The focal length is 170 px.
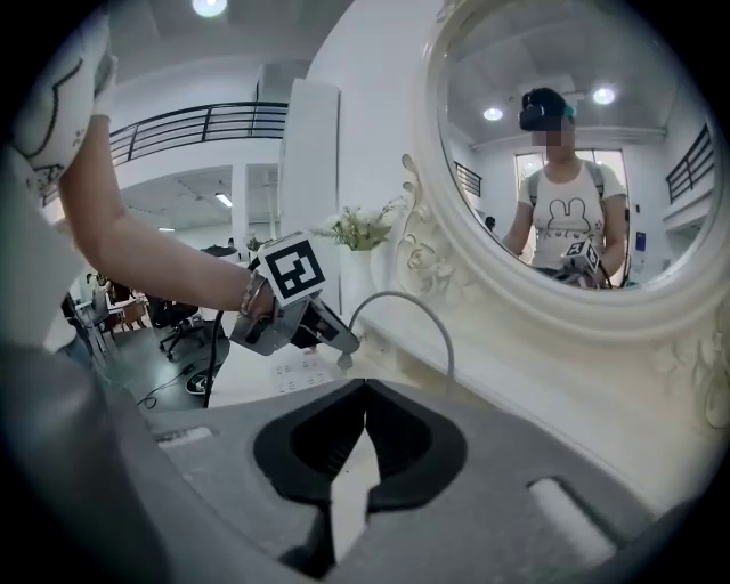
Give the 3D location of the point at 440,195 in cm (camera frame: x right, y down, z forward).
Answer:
(12.7, -16.4, 25.5)

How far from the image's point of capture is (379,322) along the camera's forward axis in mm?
285

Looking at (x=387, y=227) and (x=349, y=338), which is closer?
(x=349, y=338)

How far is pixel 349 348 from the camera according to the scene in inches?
9.84

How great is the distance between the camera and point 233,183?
198.6 centimetres

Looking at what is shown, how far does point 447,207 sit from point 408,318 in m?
0.207

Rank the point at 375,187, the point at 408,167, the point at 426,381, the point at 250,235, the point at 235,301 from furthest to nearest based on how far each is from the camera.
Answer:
the point at 250,235
the point at 375,187
the point at 408,167
the point at 426,381
the point at 235,301

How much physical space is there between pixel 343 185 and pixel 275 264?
71.6cm

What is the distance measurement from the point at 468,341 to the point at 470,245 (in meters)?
0.144

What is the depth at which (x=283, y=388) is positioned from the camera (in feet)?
0.723

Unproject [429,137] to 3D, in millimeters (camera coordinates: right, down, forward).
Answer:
(119, -290, 246)

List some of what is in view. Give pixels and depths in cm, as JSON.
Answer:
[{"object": "white power strip", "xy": [294, 373], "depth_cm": 25.1}, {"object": "plug", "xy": [343, 359], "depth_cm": 26.6}]

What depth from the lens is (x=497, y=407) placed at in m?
0.119

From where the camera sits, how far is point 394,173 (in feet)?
1.256

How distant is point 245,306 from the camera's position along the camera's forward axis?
177 millimetres

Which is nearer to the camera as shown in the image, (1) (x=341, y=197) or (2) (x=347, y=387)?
(2) (x=347, y=387)

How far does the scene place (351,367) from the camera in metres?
0.305

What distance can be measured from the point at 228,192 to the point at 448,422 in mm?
4733
